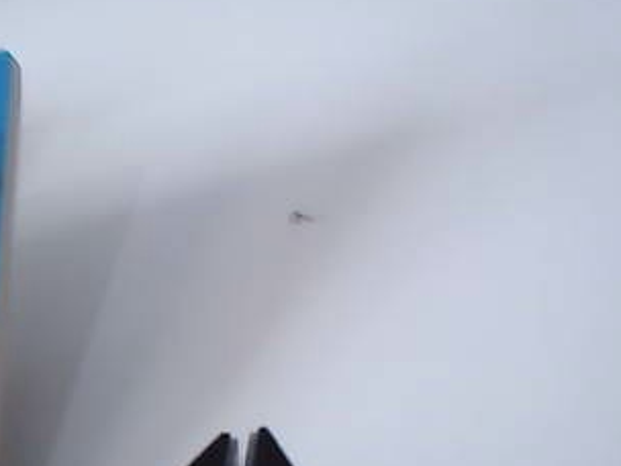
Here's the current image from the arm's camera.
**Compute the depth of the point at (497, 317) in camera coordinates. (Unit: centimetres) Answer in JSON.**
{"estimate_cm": 23.6}

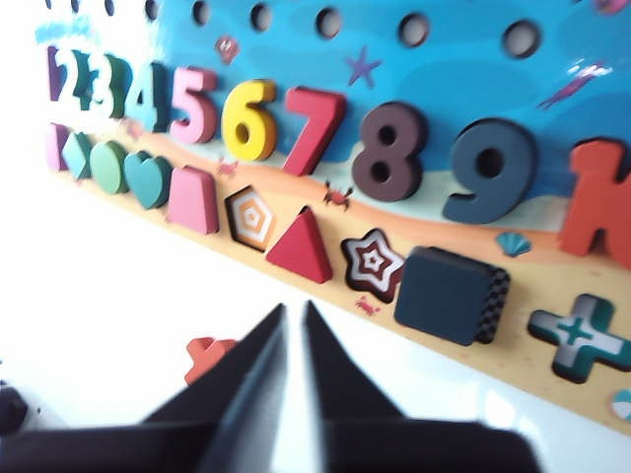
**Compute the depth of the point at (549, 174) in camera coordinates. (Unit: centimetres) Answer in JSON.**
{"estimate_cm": 15.8}

